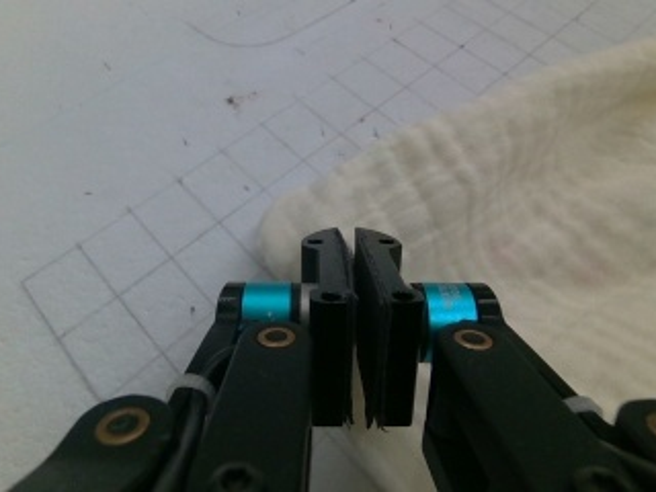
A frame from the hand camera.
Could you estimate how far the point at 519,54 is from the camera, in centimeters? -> Approximately 20.4 cm.
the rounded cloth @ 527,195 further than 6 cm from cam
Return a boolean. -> True
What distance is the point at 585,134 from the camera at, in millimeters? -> 174 mm or so.
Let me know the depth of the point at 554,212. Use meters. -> The depth is 0.154 m.
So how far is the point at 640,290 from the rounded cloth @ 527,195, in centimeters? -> They're about 4.5 cm apart.
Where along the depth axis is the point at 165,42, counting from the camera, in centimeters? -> Approximately 19.1 cm.
